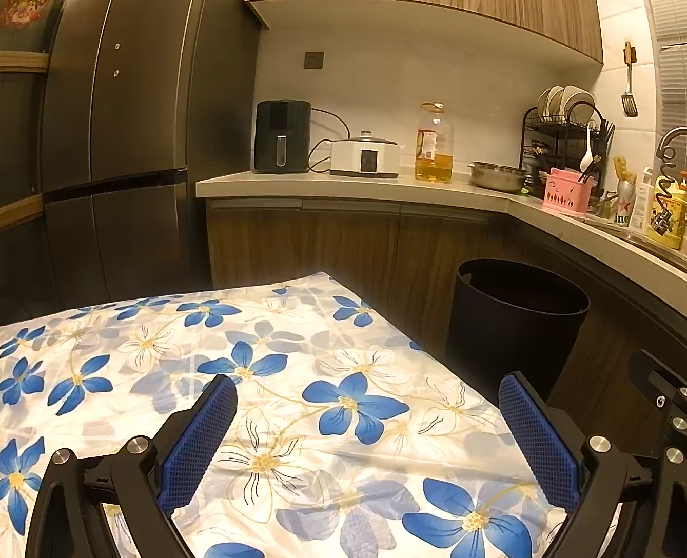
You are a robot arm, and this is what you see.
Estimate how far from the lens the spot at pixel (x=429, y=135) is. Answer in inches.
44.6 in.

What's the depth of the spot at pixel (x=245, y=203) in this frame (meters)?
0.927 m.

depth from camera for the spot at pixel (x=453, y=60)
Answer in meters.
1.178 m.

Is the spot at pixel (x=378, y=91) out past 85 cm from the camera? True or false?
True.

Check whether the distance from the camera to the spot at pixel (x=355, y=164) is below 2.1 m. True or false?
True.

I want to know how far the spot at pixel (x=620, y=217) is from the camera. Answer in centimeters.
81.7 cm.

